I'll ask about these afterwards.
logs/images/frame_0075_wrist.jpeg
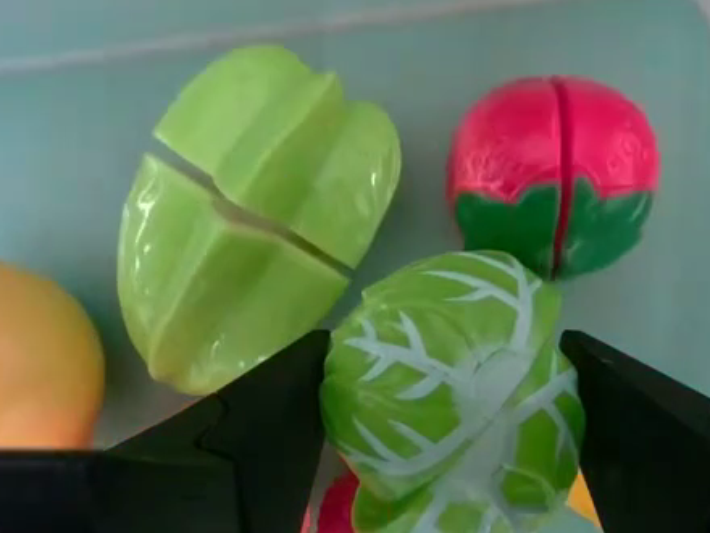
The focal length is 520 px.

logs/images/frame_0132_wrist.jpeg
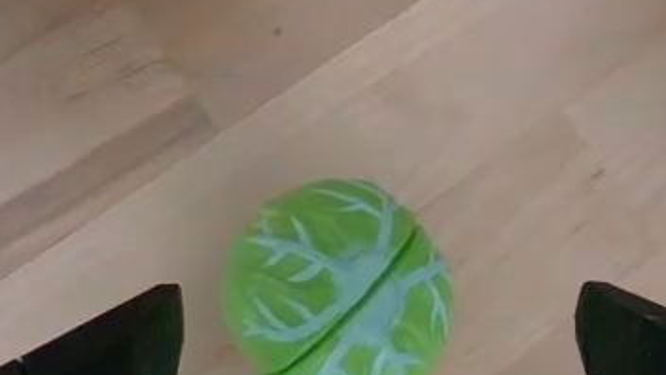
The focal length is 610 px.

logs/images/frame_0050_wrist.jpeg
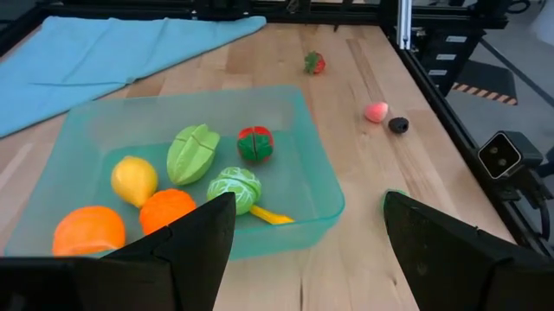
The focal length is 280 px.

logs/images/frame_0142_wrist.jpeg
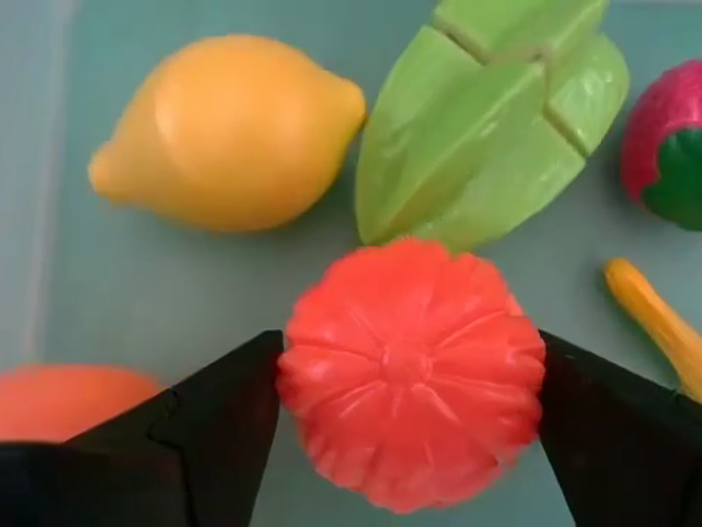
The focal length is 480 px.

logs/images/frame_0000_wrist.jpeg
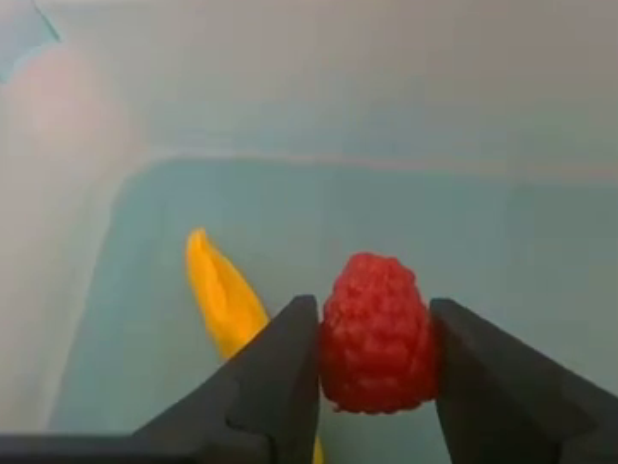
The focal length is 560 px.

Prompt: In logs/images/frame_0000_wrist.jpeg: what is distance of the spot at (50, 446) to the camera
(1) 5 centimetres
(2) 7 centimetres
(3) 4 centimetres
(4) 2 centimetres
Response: 3

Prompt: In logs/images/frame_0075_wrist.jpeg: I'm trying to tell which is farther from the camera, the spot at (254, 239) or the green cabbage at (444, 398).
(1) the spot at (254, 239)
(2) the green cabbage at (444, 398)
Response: 1

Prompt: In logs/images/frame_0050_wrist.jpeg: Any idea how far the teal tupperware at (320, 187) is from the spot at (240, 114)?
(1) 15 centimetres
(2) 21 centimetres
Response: 1

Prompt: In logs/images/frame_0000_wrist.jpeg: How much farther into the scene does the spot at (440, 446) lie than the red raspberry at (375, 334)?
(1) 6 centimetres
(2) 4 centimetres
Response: 2

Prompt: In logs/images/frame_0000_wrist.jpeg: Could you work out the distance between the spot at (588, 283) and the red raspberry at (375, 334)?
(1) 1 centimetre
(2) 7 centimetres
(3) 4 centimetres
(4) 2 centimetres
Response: 2

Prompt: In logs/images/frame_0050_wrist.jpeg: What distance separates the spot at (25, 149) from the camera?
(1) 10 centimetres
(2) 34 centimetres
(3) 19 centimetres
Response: 2

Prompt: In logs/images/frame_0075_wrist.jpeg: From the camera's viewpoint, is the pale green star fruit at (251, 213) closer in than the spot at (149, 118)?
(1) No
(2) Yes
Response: 2

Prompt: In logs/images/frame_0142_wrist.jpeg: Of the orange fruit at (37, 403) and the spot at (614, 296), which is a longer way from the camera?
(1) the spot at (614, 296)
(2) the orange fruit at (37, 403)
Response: 1

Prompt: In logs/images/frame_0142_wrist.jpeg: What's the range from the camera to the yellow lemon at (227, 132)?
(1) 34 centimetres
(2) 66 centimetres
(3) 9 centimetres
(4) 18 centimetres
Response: 3

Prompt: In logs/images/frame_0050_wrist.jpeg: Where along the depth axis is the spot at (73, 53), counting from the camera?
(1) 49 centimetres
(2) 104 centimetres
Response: 1

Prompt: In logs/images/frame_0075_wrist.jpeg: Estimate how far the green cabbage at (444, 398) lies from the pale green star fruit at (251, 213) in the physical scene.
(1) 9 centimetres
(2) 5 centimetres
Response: 2

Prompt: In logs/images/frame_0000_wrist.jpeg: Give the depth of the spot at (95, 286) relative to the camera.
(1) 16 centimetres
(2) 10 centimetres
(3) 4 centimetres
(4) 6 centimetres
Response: 1

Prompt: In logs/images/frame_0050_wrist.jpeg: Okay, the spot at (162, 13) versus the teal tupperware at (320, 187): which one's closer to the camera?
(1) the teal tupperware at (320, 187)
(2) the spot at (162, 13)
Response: 1

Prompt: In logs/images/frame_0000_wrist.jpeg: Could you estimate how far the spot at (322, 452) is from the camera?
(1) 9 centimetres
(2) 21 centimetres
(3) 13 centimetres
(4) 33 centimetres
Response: 3

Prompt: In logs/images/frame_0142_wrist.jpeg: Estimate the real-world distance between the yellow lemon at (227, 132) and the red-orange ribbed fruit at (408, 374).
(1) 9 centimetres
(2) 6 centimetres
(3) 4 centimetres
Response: 2

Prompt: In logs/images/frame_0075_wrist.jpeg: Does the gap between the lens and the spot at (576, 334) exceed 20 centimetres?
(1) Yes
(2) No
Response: 2

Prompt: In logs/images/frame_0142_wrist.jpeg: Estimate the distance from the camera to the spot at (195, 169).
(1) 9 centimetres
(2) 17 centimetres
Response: 1

